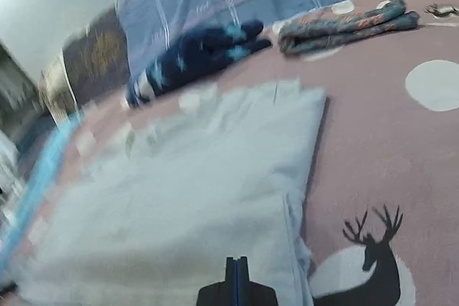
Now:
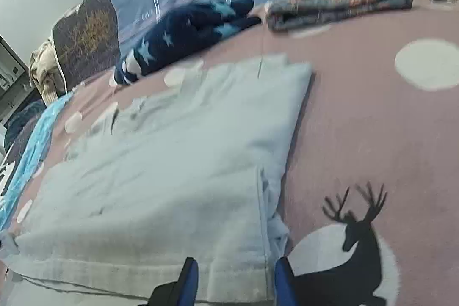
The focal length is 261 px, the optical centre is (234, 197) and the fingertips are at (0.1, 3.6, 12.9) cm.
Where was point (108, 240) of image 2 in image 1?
[131, 264]
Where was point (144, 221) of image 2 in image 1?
[169, 245]
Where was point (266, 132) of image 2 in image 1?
[286, 157]
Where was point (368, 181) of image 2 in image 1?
[385, 204]
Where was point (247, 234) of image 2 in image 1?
[276, 255]
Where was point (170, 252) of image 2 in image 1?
[198, 275]
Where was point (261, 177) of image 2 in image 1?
[286, 201]
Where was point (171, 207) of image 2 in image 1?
[197, 231]
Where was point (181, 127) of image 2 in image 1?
[199, 151]
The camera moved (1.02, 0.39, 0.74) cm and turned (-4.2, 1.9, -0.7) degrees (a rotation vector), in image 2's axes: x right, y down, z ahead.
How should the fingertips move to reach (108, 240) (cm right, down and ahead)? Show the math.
Match in image 1: (131, 264)
Lens distortion: too large to triangulate
Estimated depth ≈ 19.2 cm
Right of the camera ≈ -10.3 cm
Down from the camera ≈ 3.5 cm
From the fingertips = (right, down, depth) - fingertips = (-10.3, 3.5, 19.2) - (0.1, 3.6, 12.9) = (-10.4, -0.1, 6.3) cm
Between the fingers? no
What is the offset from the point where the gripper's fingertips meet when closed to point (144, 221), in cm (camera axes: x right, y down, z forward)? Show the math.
Match in image 1: (169, 245)
Lens distortion: too large to triangulate
Estimated depth ≈ 17.4 cm
Right of the camera ≈ -6.3 cm
Down from the camera ≈ 1.7 cm
From the fingertips = (right, down, depth) - fingertips = (-6.3, 1.7, 17.4) - (0.1, 3.6, 12.9) = (-6.4, -1.9, 4.5) cm
Between the fingers? no
